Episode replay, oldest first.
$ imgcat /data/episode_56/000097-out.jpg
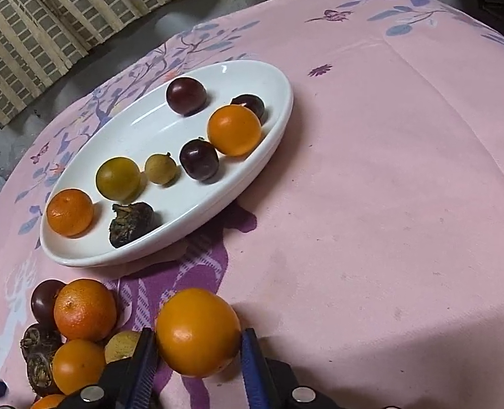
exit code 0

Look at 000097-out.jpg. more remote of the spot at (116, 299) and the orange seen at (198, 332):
The spot at (116, 299).
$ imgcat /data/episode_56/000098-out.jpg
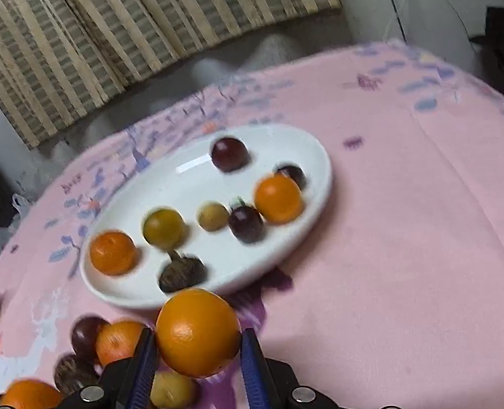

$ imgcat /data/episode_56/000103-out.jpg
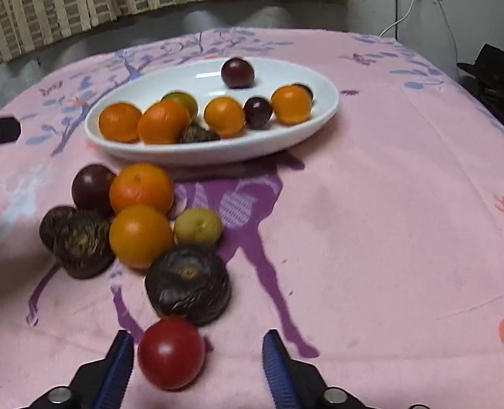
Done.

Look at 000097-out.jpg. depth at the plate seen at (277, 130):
0.18 m.
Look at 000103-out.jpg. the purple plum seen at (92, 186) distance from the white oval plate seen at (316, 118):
0.17 m.
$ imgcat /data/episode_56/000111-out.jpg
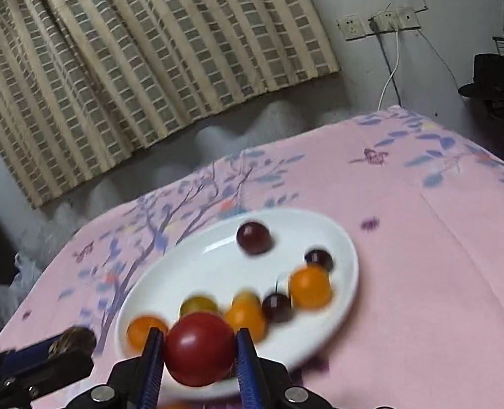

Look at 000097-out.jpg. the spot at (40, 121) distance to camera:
1.13 m.
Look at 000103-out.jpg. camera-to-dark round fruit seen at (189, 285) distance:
0.14 m.
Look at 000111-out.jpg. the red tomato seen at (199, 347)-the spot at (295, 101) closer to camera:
The red tomato seen at (199, 347).
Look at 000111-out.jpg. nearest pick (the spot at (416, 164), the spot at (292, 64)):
The spot at (416, 164).
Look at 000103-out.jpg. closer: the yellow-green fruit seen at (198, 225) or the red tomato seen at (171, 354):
The red tomato.
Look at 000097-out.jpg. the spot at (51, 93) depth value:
1.05 m.
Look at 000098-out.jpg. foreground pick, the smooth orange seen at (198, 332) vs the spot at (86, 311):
The smooth orange seen at (198, 332).
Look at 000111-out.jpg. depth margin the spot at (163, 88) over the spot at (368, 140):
0.43 m.
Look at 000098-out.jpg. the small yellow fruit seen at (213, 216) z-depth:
0.26 m.
